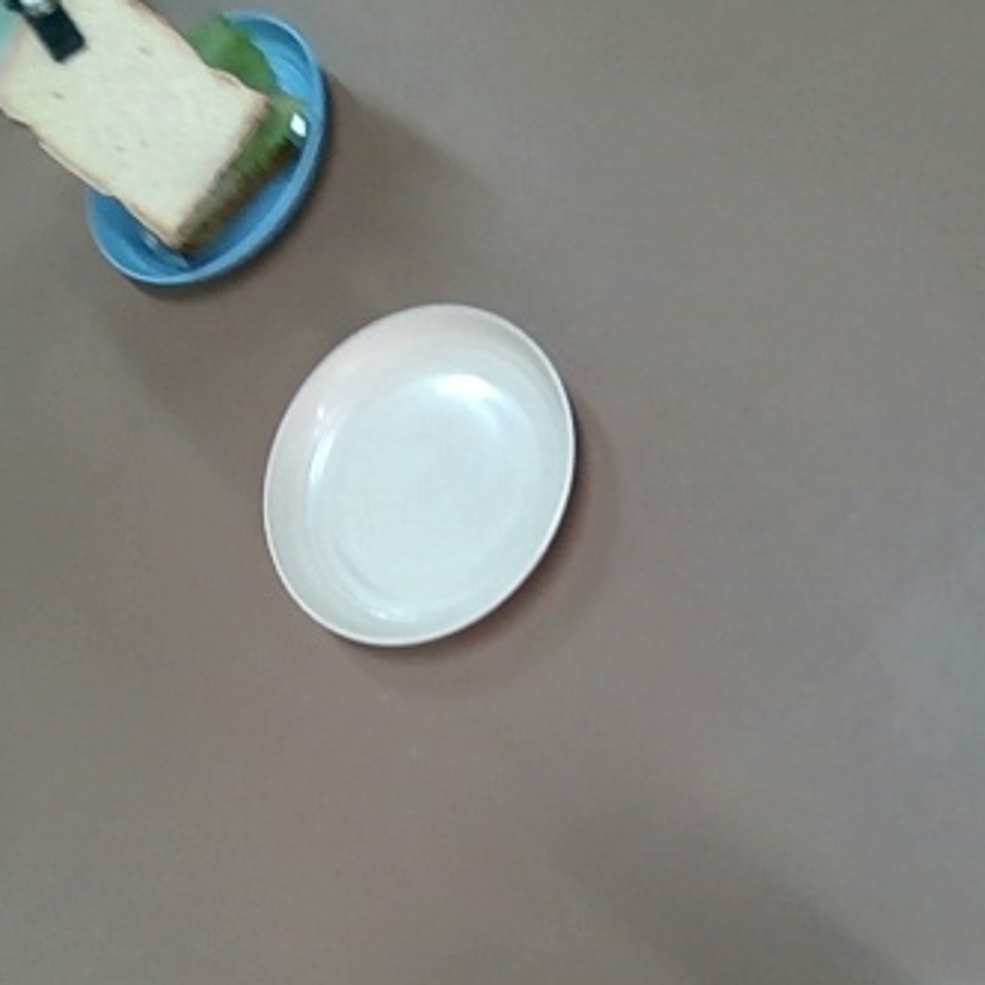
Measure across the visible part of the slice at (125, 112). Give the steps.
Real span ≈ 10.1 cm
Edges: (77, 177), (182, 37)
Apparent span = √((182 − 77)² + (177 − 37)²) = 175 px
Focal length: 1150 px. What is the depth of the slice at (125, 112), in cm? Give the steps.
Depth = focal length × real span ÷ apparent span = 1150 × 10.1 ÷ 175 = 66.4 cm
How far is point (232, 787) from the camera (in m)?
0.689
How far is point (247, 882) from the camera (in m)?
0.669
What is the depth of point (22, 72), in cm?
67.3
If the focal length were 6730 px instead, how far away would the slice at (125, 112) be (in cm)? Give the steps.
Depth = focal length × real span ÷ apparent span = 6730 × 10.1 ÷ 175 = 388.4 cm
